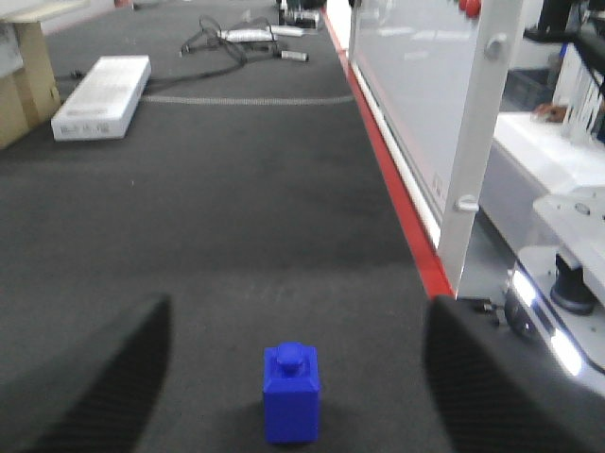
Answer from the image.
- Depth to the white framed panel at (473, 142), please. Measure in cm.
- Roughly 54.9 cm
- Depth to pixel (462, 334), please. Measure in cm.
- Roughly 10.0 cm
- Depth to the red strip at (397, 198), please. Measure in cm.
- Roughly 78.5 cm
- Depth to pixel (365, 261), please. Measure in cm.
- Roughly 63.2 cm
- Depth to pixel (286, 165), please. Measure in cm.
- Roughly 89.2 cm
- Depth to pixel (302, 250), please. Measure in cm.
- Roughly 65.6 cm
